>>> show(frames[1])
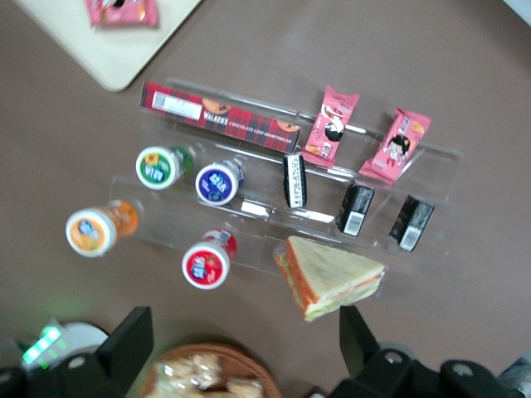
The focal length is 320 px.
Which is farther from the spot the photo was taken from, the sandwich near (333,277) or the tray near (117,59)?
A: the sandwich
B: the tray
B
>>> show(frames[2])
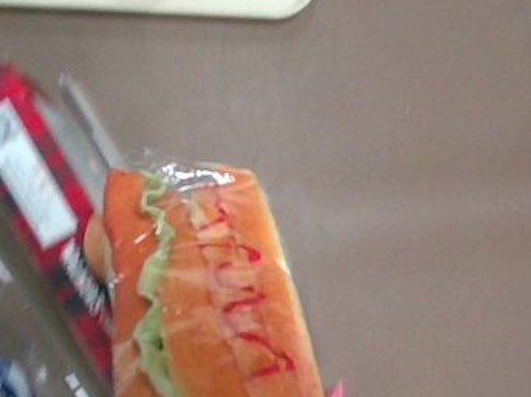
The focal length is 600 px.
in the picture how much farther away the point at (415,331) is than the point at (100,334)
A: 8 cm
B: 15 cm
B
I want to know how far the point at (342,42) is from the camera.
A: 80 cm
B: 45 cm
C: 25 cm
B
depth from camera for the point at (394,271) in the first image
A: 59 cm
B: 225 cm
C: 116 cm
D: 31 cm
A
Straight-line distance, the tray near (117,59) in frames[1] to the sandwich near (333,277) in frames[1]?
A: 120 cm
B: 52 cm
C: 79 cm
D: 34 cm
B
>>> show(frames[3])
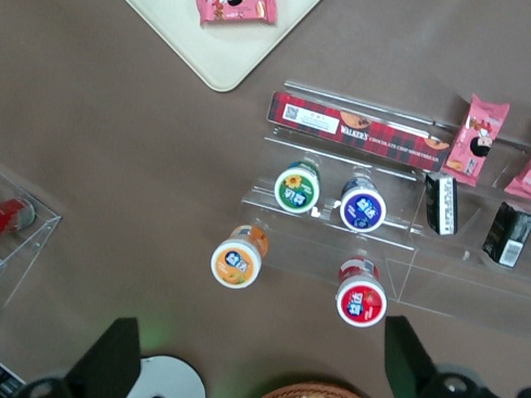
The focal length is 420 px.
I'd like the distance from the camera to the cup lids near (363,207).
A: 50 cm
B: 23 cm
A
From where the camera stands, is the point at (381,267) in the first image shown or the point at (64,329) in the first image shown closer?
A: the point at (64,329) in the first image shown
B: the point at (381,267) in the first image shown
B
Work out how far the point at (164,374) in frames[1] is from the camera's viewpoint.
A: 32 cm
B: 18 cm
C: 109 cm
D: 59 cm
D
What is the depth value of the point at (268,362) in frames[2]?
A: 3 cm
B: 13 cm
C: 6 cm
B
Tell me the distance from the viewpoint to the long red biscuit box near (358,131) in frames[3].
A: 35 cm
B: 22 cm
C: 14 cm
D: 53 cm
D
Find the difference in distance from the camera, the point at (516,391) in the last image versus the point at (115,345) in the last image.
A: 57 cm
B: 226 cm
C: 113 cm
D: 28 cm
A
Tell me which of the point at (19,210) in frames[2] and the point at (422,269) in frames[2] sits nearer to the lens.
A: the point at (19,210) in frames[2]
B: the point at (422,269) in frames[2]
A
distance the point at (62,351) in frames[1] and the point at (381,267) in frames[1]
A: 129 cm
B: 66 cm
B
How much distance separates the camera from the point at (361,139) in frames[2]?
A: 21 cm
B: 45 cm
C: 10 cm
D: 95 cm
B
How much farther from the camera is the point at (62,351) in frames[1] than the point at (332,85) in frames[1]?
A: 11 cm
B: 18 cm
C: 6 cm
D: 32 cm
A
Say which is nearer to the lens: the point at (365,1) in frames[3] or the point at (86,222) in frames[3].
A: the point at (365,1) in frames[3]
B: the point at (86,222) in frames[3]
A
